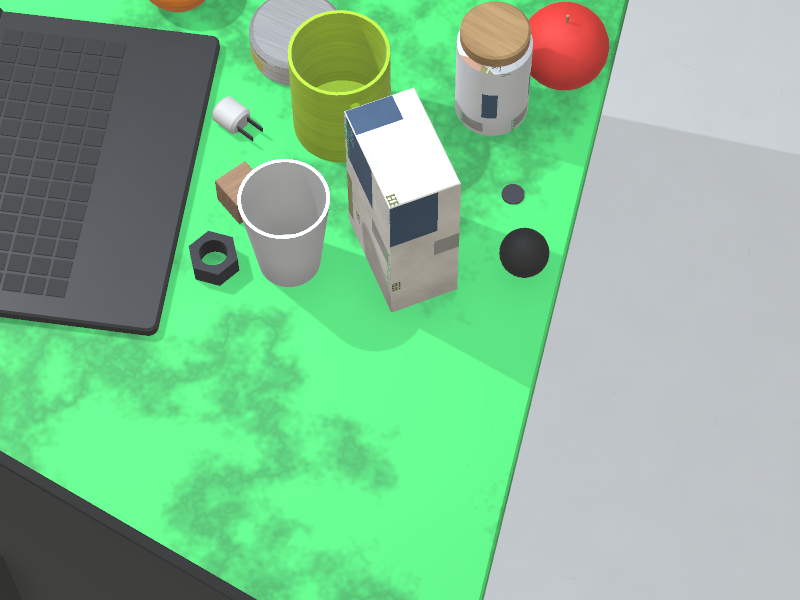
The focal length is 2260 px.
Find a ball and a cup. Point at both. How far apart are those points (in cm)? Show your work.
Ball: at (524, 252), depth ~ 190.8 cm
Cup: at (283, 212), depth ~ 193.4 cm
Difference in the image plane ~ 20.7 cm
Depth difference = 193.4 - 190.8 = 2.6 cm
Distance = sqrt(difference in the image plane**2 + depth difference**2) = sqrt(20.7**2 + 2.6**2) = 20.9 cm
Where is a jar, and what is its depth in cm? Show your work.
Position in the image: (493, 68)
Edges: (456, 65), (530, 71)
Size in the image = sqrt((530 - 456)**2 + (71 - 65)**2) = 74 px
True size ~ 6.3 cm
Depth = focal length * true size / size in the image = 2260 * 6.3 / 74 = 192.4 cm
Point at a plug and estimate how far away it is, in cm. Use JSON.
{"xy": [233, 116], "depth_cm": 199.5}
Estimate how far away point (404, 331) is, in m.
1.918
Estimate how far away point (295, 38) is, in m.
1.934
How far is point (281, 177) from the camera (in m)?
1.894
